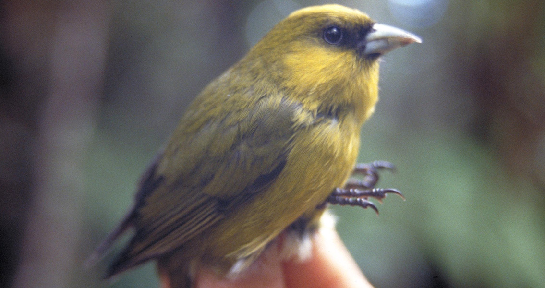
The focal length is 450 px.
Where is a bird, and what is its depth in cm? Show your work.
Position in the image: (262, 149)
Opposite edges: (109, 276), (382, 26)
Span in pixels = sqrt((382 - 109)^2 + (276 - 26)^2) = 370 px
Actual span ≈ 7.8 cm
Depth = focal length * actual span / span in pixels = 450 * 7.8 / 370 = 9.5 cm
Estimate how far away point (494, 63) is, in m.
0.12
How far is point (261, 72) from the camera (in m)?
0.10
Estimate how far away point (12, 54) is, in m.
0.13
